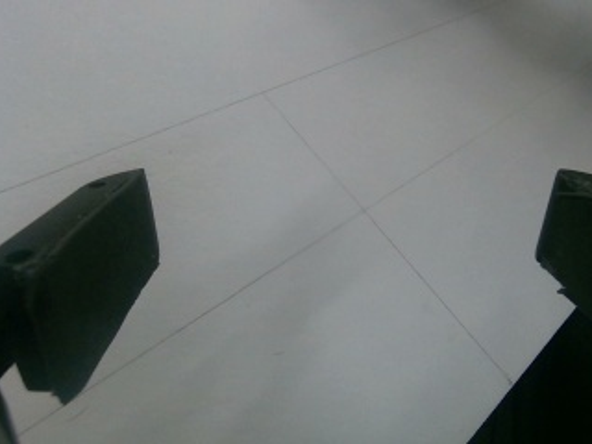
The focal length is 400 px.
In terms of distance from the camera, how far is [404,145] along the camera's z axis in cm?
23.7

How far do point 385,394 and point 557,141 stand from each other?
8.60 inches

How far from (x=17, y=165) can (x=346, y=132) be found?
0.535 ft

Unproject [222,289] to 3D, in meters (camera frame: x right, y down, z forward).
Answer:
(-0.031, 0.029, 0.176)

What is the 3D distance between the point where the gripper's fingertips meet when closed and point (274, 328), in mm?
84

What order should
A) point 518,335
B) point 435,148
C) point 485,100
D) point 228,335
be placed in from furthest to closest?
1. point 485,100
2. point 435,148
3. point 518,335
4. point 228,335

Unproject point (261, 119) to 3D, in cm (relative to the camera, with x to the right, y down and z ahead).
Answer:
(-1.9, -5.7, 22.7)

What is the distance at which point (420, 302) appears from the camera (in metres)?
0.190

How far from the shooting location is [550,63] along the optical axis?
1.023 ft

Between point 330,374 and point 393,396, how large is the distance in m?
0.028

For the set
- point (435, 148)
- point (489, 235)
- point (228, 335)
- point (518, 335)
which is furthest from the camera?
point (435, 148)

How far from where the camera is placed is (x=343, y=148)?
22.7 centimetres

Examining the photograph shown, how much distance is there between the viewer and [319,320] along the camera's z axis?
17.6 centimetres

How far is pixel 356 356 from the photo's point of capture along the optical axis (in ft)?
0.563

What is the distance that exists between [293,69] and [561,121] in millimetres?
198

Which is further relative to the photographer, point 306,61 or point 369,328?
point 306,61

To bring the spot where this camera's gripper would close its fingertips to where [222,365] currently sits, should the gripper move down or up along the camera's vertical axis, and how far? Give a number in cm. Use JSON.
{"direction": "down", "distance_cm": 6.1}

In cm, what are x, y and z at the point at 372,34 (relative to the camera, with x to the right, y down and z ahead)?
(5.5, -13.5, 28.4)

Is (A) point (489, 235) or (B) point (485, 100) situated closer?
(A) point (489, 235)

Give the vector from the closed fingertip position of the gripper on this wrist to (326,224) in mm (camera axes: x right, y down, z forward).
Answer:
(4, 6, 94)

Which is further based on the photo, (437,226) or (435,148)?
(435,148)

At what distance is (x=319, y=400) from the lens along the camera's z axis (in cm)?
16.0

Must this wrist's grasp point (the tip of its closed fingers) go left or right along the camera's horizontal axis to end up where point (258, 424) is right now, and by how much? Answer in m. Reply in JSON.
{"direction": "left", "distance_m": 0.026}

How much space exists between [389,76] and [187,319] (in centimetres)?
19.9

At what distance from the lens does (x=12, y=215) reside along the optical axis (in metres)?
0.175

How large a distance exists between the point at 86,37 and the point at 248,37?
0.092 metres

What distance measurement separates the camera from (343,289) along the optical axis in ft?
0.609
